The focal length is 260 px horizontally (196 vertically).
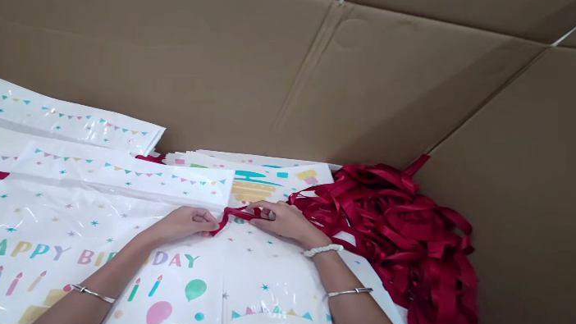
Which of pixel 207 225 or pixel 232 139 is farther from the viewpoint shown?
pixel 232 139

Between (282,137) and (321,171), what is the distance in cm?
15.3

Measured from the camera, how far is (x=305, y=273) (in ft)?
1.244

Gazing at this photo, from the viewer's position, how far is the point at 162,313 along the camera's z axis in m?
0.238

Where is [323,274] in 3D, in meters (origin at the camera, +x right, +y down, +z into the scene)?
(0.056, 0.218, 0.375)

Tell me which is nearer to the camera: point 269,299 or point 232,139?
point 269,299

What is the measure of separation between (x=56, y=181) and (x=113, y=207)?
0.113m

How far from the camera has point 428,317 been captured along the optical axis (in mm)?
407

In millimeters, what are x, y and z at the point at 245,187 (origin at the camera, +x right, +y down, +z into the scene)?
(-98, 75, 595)

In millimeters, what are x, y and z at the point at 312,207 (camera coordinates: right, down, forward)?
(52, 130, 576)

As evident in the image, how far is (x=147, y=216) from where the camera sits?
383 millimetres

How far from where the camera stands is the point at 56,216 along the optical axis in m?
0.309

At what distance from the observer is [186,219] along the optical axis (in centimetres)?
36.5

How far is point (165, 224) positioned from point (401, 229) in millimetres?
461

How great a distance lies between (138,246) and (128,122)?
1.185 feet

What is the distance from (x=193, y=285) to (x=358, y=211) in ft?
1.304

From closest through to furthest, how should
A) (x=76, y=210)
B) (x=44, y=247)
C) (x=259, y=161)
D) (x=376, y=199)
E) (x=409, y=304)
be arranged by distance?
1. (x=44, y=247)
2. (x=76, y=210)
3. (x=409, y=304)
4. (x=376, y=199)
5. (x=259, y=161)

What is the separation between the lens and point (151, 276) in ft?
0.915

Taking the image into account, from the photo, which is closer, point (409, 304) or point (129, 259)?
point (129, 259)

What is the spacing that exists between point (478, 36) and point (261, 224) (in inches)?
20.11

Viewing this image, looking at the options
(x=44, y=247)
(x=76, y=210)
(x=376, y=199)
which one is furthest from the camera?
(x=376, y=199)

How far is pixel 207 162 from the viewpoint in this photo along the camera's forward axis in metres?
0.632

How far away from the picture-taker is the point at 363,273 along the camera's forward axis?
0.446 m
